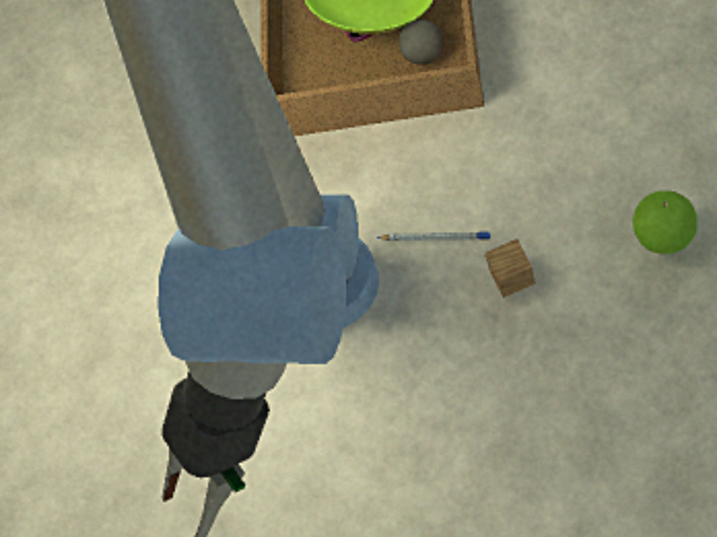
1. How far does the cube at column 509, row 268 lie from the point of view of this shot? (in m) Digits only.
1.34
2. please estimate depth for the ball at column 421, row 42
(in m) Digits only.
1.50
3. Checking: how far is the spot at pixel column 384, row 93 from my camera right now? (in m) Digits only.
1.47
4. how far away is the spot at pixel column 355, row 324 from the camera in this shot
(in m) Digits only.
1.39
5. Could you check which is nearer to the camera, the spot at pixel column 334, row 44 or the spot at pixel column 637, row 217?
spot at pixel column 637, row 217
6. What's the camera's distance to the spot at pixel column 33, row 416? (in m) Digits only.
1.43
